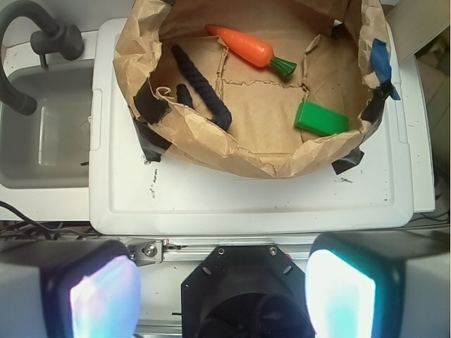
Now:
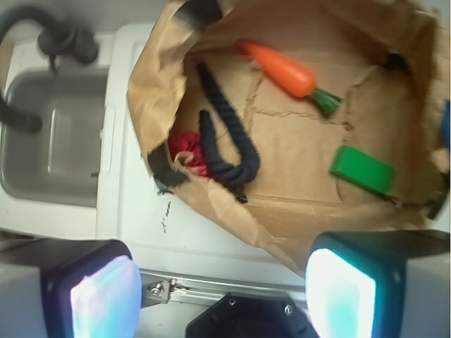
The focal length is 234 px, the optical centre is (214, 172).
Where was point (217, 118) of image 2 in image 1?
[193, 91]
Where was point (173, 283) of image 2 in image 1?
[165, 243]
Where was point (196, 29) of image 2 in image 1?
[168, 2]
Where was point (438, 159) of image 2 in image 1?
[369, 80]
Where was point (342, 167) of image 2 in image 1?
[303, 118]
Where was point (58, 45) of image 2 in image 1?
[49, 38]
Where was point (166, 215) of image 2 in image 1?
[154, 181]
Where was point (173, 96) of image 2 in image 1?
[152, 55]
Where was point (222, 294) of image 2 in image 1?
[211, 248]
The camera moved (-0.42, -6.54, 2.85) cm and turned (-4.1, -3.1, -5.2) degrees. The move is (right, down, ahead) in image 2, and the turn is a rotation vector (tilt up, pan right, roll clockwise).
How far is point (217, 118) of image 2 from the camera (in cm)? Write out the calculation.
In image 1: (193, 91)
Lens distortion: small
With the camera's turn undone = (193, 91) rotated by (4.1, 3.1, 5.2) degrees = (214, 71)
Shift in y = 71 − 118 = -47 px
Pixels from centre = 71 − 172 = -101 px
Depth = (focal length × move down − pixels from centre × move ahead) / shift = (234 × (-6.54) − (-101) × 2.85) / (-47) = (-1530.36 − (-287.85)) / (-47) = -1242.51 / (-47) = 26.4 cm
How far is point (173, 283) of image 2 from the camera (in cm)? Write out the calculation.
In image 1: (165, 243)
Lens distortion: small
With the camera's turn undone = (165, 243) rotated by (4.1, 3.1, 5.2) degrees = (174, 220)
Shift in y = 220 − 283 = -63 px
Pixels from centre = 220 − 172 = 48 px
Depth = (focal length × move down − pixels from centre × move ahead) / shift = (234 × (-6.54) − 48 × 2.85) / (-63) = (-1530.36 − 136.8) / (-63) = -1667.16 / (-63) = 26.5 cm
